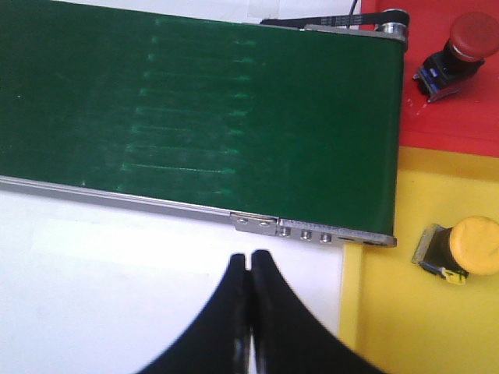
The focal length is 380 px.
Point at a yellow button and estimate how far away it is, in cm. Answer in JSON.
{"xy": [473, 241], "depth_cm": 24.9}
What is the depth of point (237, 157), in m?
0.274
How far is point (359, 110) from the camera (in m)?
0.281
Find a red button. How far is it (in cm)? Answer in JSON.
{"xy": [475, 29], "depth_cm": 28.7}
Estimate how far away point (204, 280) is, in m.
0.320
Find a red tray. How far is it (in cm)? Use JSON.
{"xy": [460, 122], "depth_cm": 34.7}
